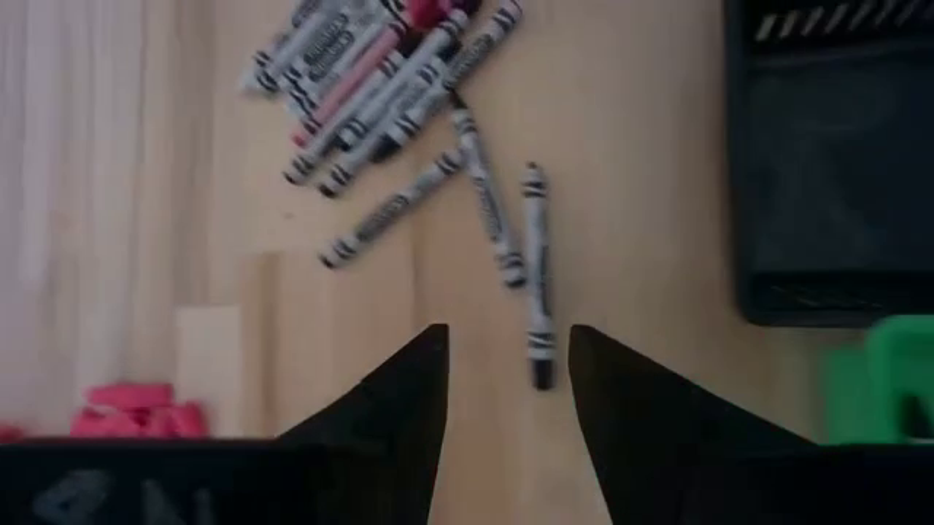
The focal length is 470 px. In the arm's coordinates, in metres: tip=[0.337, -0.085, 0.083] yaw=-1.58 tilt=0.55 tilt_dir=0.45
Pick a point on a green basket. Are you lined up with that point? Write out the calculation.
Green basket: pixel (877, 374)
Where the gripper would land: (551, 342)
Gap right in the picture: about 0.085 m
Gap up in the picture: about -0.007 m
Picture right, in the arm's axes = (cos(yaw), sin(yaw)) = (cos(-1.58), sin(-1.58)) = (-0.009, -1.000)
Picture up, in the arm's axes = (-sin(yaw), cos(yaw)) = (1.000, -0.009)
Move = gap right * picture right + gap up * picture up = 0.085 * (-0.009, -1.000) + (-0.007) * (1.000, -0.009) = (-0.008, -0.085) m
Goal = tip + move = (0.337, -0.085) + (-0.008, -0.085) = (0.329, -0.170) m
Length of the move = sqrt((-0.008)^2 + (-0.085)^2) = 0.085 m
Lined up (within 0.02 m)? 0.085 >= 0.02, so no
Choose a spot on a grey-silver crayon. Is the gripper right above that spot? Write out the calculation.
Grey-silver crayon: pixel (533, 183)
Where the gripper would land: (551, 342)
Gap right in the picture: about -0.006 m
Gap up in the picture: about 0.064 m
Picture right, in the arm's axes = (cos(yaw), sin(yaw)) = (cos(-1.58), sin(-1.58)) = (-0.009, -1.000)
Picture up, in the arm's axes = (-sin(yaw), cos(yaw)) = (1.000, -0.009)
Move = gap right * picture right + gap up * picture up = -0.006 * (-0.009, -1.000) + 0.064 * (1.000, -0.009) = (0.064, 0.005) m
Goal = tip + move = (0.337, -0.085) + (0.064, 0.005) = (0.401, -0.080) m
Length of the move = sqrt(0.064^2 + 0.005^2) = 0.064 m
Lined up (within 0.02 m)? 0.064 >= 0.02, so no
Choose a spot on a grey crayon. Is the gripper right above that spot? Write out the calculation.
Grey crayon: pixel (348, 247)
Where the gripper would land: (551, 342)
Gap right in the picture: about -0.089 m
Gap up in the picture: about 0.042 m
Picture right, in the arm's axes = (cos(yaw), sin(yaw)) = (cos(-1.58), sin(-1.58)) = (-0.009, -1.000)
Picture up, in the arm's axes = (-sin(yaw), cos(yaw)) = (1.000, -0.009)
Move = gap right * picture right + gap up * picture up = -0.089 * (-0.009, -1.000) + 0.042 * (1.000, -0.009) = (0.043, 0.089) m
Goal = tip + move = (0.337, -0.085) + (0.043, 0.089) = (0.380, 0.004) m
Length of the move = sqrt(0.043^2 + 0.089^2) = 0.099 m
Lined up (within 0.02 m)? 0.099 >= 0.02, so no
